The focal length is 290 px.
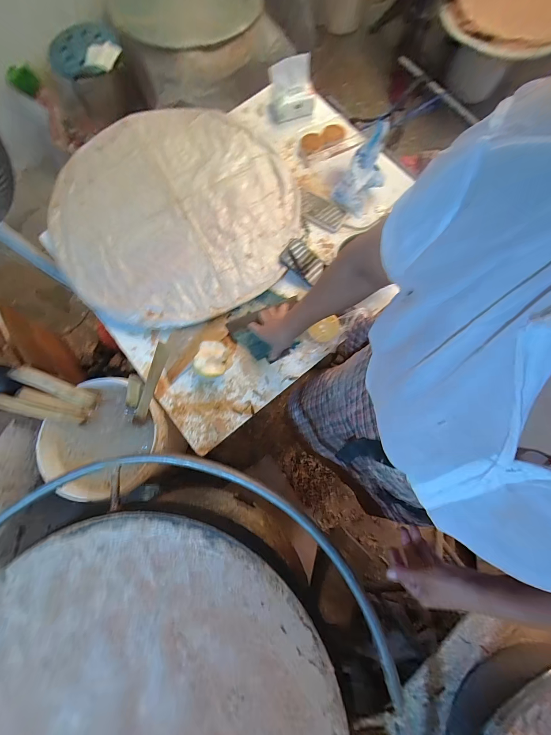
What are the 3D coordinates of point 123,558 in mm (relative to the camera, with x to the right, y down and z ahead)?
(-245, 308, 465)

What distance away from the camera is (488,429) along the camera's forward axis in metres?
0.23

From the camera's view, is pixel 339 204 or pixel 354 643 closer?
pixel 339 204

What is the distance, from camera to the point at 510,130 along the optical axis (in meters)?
0.17

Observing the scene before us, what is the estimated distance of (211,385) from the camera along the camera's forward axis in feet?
2.38

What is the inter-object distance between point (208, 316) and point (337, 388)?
378 mm

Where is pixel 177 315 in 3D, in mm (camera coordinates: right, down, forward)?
(-248, -131, 727)

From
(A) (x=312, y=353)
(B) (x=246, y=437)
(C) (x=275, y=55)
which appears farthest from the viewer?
(C) (x=275, y=55)

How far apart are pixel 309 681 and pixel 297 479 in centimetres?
86.9

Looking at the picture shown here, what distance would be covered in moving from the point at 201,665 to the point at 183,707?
5.5 centimetres

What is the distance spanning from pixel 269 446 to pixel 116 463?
2.357 feet

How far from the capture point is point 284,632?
43.7 centimetres

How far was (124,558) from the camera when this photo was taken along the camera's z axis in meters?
0.47

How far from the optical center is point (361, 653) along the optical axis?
112.3cm

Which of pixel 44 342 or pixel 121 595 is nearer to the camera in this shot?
pixel 121 595

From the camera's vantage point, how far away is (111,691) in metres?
0.42

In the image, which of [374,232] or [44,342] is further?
[44,342]

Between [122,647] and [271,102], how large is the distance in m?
1.34

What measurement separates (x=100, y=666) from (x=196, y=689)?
0.15 metres

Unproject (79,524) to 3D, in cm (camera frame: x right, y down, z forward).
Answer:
(-32.7, 26.1, 48.0)

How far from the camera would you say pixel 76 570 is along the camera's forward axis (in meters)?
0.46

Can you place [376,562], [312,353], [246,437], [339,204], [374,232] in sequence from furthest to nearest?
[376,562] → [246,437] → [339,204] → [312,353] → [374,232]

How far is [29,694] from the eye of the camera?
1.393 ft
